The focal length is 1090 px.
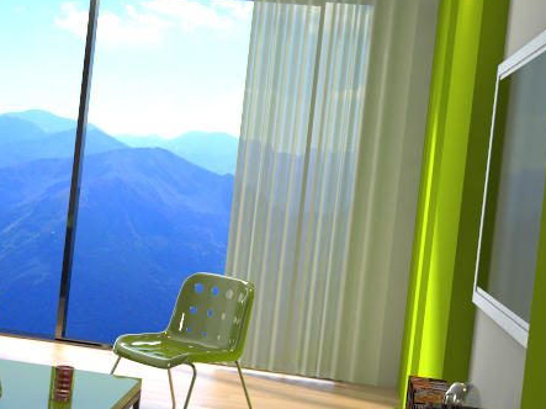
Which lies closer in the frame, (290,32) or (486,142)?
(486,142)

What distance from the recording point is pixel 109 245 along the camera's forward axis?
13.3 m

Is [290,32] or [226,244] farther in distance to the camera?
[226,244]

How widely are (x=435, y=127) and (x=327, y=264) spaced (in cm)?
123

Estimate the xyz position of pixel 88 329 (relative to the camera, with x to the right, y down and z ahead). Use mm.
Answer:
(-2277, 1546, 13360)

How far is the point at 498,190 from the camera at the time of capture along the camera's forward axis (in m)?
4.03

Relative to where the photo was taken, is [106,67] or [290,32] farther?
[106,67]

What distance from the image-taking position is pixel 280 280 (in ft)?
22.8

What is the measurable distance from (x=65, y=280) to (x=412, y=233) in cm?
228

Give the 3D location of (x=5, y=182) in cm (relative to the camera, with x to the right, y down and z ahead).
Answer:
(-326, -26, 1309)

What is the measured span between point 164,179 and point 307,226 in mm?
6613

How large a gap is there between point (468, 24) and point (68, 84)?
29.2 feet

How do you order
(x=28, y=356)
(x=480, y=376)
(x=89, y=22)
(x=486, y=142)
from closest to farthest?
(x=480, y=376), (x=486, y=142), (x=28, y=356), (x=89, y=22)

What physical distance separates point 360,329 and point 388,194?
2.82 ft

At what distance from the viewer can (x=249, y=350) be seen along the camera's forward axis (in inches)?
276

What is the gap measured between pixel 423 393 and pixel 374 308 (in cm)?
283

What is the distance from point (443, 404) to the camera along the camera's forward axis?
2296mm

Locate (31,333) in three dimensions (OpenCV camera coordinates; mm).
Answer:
(-1644, 881, 7345)

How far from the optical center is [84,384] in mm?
4303

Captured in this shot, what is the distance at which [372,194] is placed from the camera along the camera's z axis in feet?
22.6

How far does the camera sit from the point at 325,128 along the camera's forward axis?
22.8ft

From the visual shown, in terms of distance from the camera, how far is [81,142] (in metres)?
7.20

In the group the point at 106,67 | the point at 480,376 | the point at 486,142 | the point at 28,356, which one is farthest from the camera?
the point at 106,67
